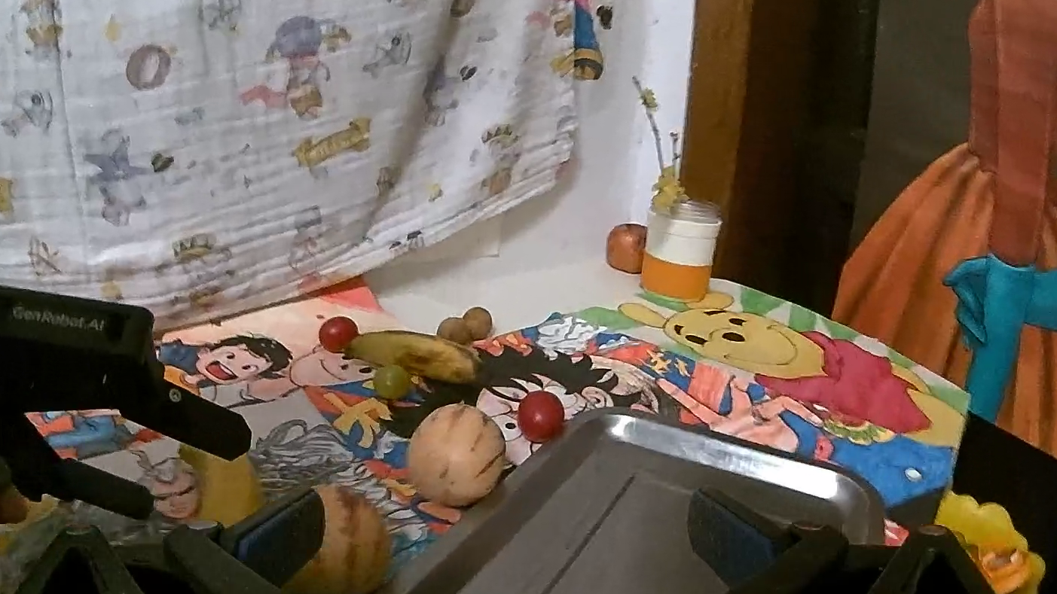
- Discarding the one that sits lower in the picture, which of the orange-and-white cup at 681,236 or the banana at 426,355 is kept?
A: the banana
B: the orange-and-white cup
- B
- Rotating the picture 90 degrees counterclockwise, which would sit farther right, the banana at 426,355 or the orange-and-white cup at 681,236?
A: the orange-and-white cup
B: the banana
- B
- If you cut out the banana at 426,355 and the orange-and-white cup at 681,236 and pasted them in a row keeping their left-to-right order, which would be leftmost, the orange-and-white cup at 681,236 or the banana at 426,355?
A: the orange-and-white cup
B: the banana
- B
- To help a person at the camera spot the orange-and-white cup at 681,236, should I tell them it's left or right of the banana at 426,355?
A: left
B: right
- B
